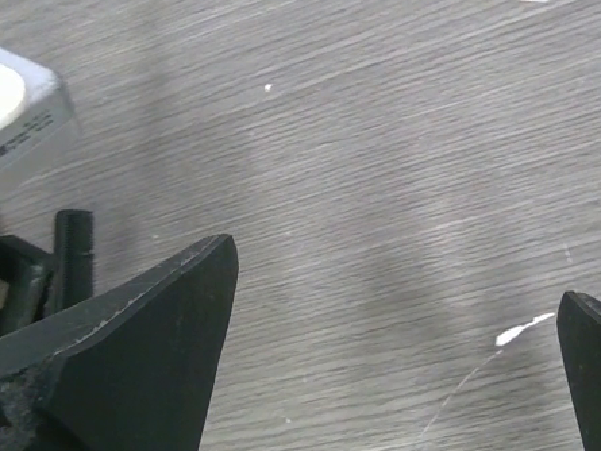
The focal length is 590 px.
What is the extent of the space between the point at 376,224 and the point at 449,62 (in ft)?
0.27

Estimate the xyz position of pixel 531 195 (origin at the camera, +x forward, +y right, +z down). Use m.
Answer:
(0.238, 0.099, -0.013)

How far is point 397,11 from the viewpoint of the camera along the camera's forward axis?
0.27 m

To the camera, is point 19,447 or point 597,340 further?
point 597,340

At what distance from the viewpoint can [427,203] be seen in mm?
255

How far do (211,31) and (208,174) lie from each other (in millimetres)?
75

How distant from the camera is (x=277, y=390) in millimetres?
268

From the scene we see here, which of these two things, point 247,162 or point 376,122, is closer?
point 376,122

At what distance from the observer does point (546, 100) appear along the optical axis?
0.24 m

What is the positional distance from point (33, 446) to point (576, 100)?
0.766 feet

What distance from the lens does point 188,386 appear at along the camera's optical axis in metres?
0.13

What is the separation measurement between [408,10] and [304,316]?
151 millimetres

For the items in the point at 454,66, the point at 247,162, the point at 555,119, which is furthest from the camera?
the point at 247,162

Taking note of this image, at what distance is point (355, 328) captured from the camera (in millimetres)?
259

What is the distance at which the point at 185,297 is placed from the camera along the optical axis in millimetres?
133

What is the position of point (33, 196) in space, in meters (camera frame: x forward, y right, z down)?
(0.336, -0.139, -0.015)

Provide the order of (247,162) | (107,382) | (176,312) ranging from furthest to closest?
1. (247,162)
2. (176,312)
3. (107,382)

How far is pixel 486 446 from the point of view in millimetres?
230

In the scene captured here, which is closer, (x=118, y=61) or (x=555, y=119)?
(x=555, y=119)

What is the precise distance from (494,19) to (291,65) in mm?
99

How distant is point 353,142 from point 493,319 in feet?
0.34

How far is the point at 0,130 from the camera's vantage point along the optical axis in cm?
17.9

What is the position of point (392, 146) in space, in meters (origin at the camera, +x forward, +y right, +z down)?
(0.265, 0.043, -0.036)
